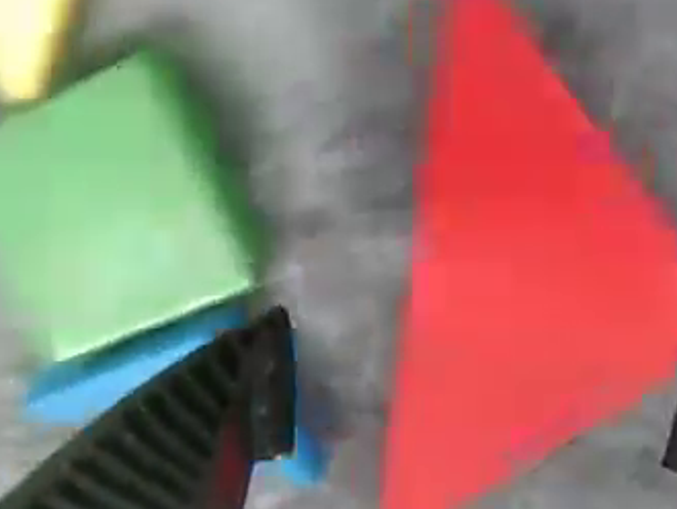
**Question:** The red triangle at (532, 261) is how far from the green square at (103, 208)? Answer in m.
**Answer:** I'd say 0.063 meters.

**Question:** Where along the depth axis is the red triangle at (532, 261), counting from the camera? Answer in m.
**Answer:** The depth is 0.138 meters.

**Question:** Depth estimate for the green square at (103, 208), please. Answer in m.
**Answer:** The camera is 0.130 meters from the green square at (103, 208).

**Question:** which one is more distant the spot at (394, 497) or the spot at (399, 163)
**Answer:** The spot at (394, 497), I'd say.

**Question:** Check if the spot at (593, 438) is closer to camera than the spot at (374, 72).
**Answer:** nope

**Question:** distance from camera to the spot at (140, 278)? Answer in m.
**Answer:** Approximately 0.133 meters.

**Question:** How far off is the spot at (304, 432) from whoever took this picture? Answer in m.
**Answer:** About 0.154 meters from the camera.

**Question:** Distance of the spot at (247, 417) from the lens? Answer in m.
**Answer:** 0.115 meters or so.

